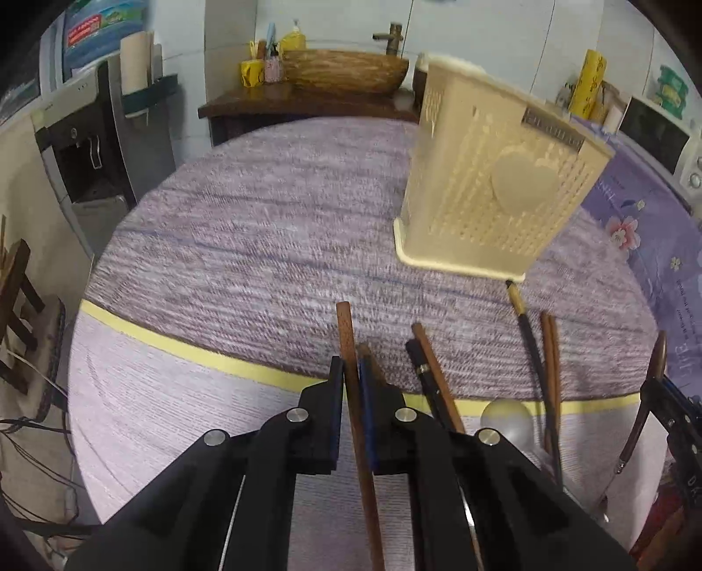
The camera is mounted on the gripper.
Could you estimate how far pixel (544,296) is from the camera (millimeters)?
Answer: 214 millimeters.
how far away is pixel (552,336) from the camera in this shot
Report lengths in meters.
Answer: 0.182 meters.
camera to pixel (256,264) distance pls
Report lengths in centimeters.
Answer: 19.6 centimeters.
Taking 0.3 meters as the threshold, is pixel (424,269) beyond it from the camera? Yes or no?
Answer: No.
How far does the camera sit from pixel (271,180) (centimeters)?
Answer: 26.9 centimeters.
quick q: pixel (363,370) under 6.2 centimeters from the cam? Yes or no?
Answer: No.
